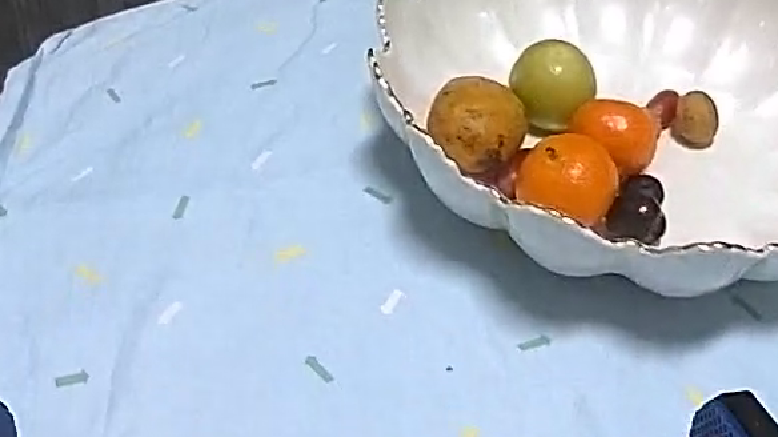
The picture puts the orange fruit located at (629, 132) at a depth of 37.1 cm.
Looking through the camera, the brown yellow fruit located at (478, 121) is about 37.5 cm away.
